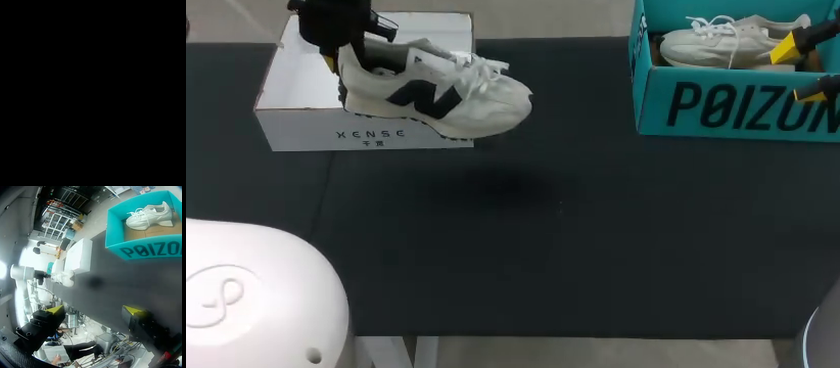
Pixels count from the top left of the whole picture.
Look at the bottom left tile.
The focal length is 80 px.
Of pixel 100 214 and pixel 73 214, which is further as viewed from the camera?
pixel 73 214

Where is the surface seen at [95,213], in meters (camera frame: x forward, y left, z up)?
(2.277, -0.133, 2.327)

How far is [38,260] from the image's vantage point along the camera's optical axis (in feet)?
12.11

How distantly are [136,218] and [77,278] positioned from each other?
28.40 inches

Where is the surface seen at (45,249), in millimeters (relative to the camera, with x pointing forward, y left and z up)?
(3971, 2674, 1607)

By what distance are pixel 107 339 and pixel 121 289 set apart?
3.323 feet

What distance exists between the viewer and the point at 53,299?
3654mm

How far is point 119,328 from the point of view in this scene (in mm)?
353

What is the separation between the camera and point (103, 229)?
1.78m

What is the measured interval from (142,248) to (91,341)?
6.128 feet

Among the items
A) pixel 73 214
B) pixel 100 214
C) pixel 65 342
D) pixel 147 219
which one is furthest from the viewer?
pixel 65 342

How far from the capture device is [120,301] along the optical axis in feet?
1.28

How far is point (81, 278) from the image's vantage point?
731 mm

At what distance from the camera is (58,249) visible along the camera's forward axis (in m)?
4.50

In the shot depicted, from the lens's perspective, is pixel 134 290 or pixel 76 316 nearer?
pixel 134 290

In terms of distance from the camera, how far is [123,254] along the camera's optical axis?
0.33 m

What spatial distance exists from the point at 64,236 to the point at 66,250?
198.6cm
